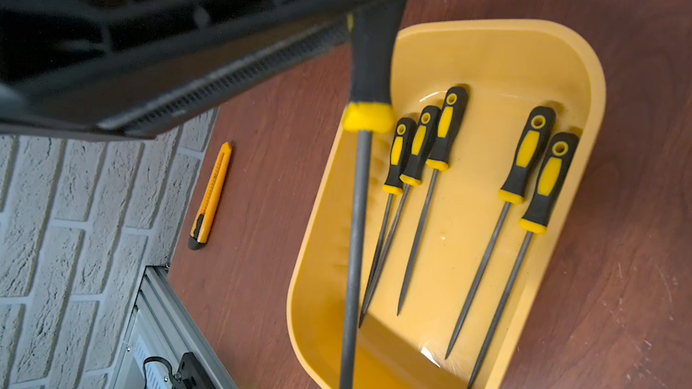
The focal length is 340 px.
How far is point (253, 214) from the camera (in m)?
0.43
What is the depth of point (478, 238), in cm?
24.6
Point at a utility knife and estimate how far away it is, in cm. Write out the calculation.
Location: (210, 196)
Opposite edges: (194, 249), (228, 142)
Size in pixels = sqrt((228 - 194)^2 + (249 - 142)^2) = 112 px
Real size: about 15.3 cm
Distance = focal length * real size / size in pixels = 340 * 15.3 / 112 = 46.4 cm
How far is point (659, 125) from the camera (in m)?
0.19
